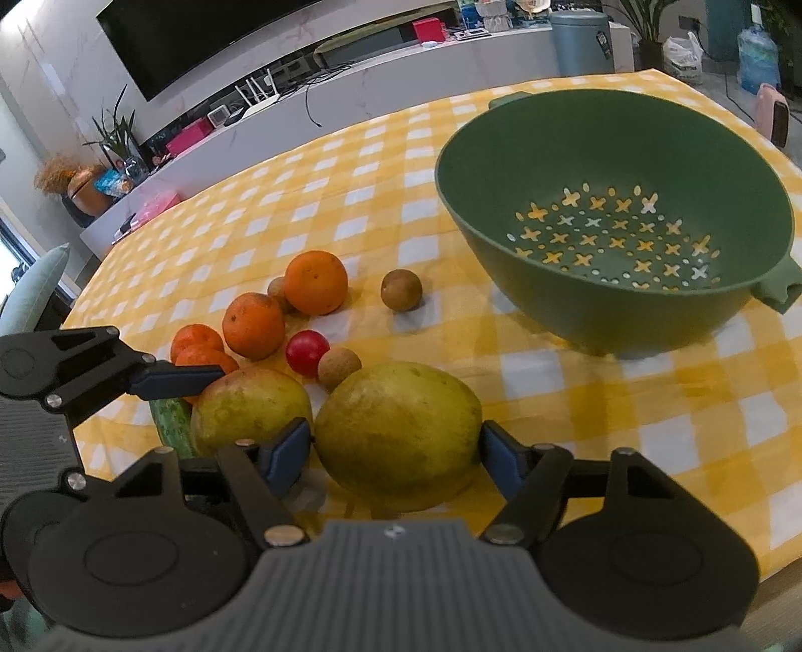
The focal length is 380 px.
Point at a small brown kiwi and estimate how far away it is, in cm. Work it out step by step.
Position in the image: (402, 291)
Edge pixels: (401, 269), (401, 311)
Size in pixels = 311 - 269 = 42 px
Physical size ≈ 2.6 cm
Depth = focal length · physical size / size in pixels = 380 · 2.6 / 42 = 23.5 cm
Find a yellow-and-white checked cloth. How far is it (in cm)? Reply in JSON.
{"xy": [714, 411], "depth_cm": 13.4}
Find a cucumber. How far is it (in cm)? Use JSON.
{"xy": [171, 415], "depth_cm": 20.7}
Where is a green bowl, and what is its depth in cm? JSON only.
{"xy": [630, 222], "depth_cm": 22.1}
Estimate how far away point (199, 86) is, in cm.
146.2
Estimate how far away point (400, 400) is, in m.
0.129
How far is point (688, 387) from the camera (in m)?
0.146
